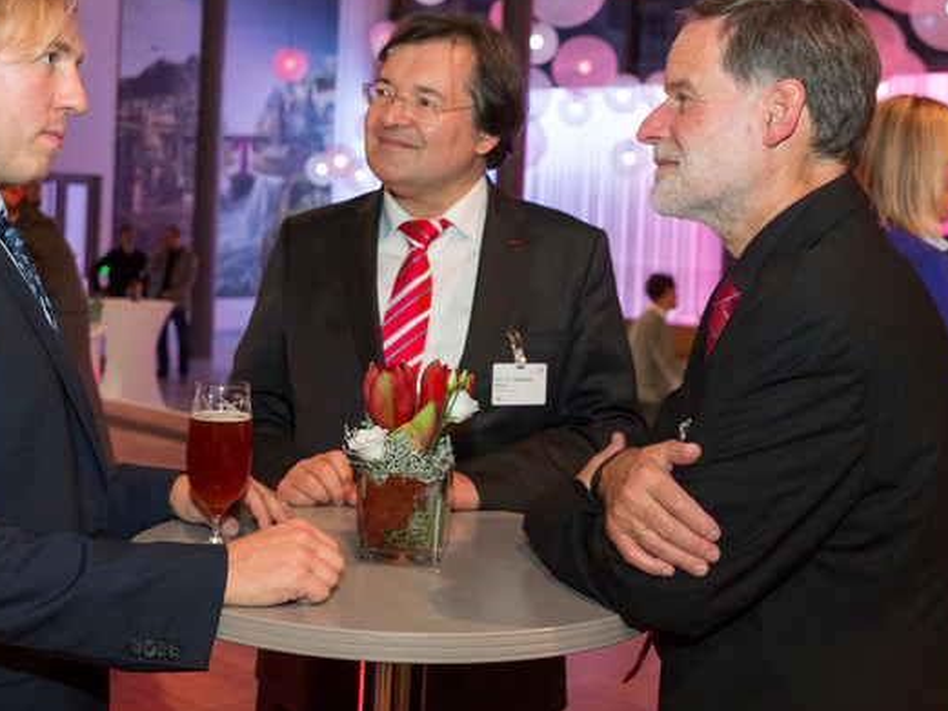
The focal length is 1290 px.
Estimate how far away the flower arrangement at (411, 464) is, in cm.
164.3
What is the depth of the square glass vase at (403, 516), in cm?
165.4
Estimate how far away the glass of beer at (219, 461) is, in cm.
162.7
